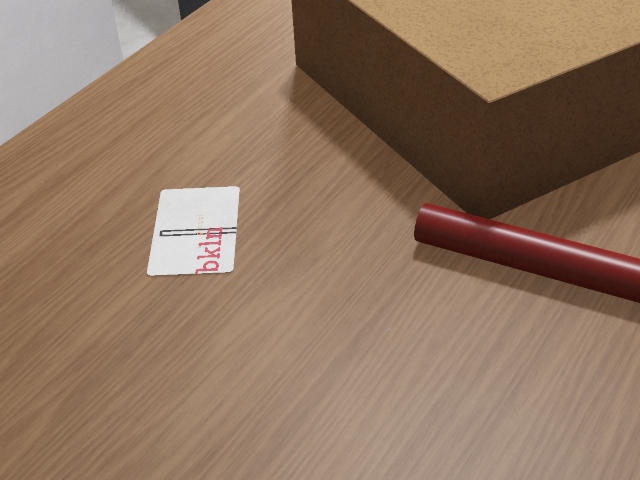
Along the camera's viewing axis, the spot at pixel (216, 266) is 61.4 centimetres out.
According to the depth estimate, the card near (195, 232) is 63.9 centimetres from the camera.
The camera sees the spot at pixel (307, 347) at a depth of 56.0 centimetres.
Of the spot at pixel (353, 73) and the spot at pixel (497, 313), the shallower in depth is the spot at pixel (497, 313).
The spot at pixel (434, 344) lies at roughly 55.7 centimetres from the camera.
